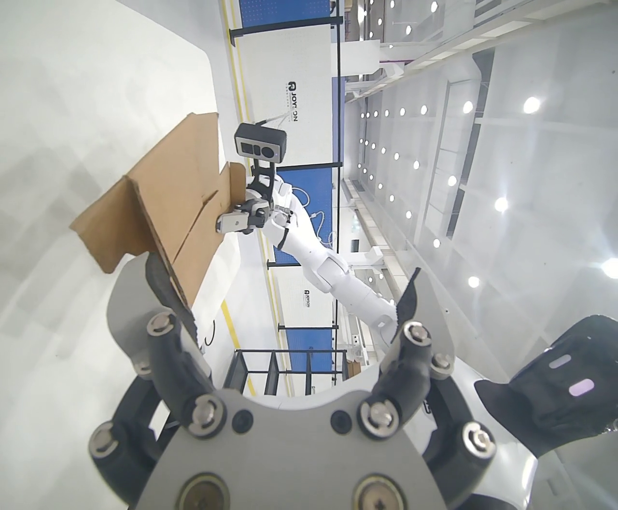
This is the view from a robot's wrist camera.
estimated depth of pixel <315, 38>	2288 mm
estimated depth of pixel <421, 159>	4749 mm
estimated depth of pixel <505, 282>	2974 mm
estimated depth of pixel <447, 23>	3127 mm
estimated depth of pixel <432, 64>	3978 mm
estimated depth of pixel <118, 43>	272 mm
